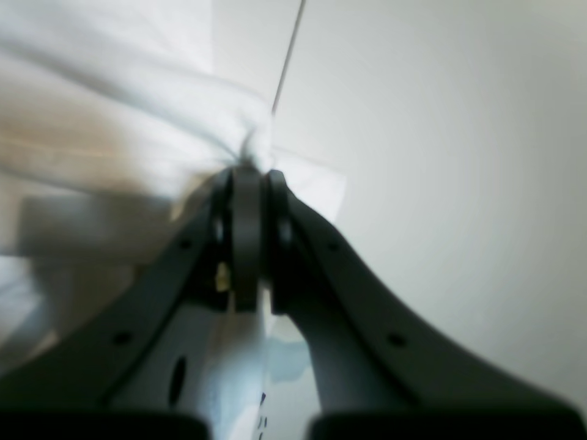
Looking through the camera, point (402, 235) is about 7 inches away.
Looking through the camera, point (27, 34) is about 4 inches away.
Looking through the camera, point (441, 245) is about 7 inches away.
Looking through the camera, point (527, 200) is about 8 inches away.
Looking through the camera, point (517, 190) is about 8 inches away.
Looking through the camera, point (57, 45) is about 4 inches away.
